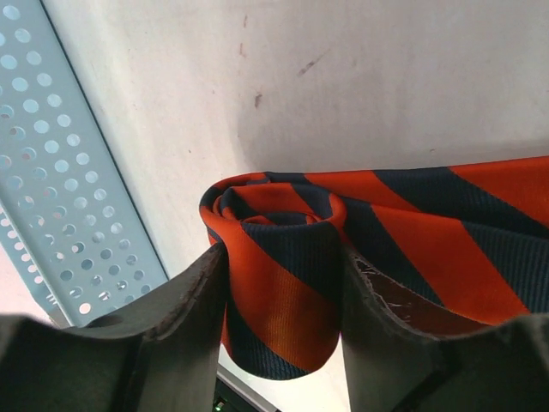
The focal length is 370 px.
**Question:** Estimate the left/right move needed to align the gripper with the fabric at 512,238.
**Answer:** 2.5in right, more or less.

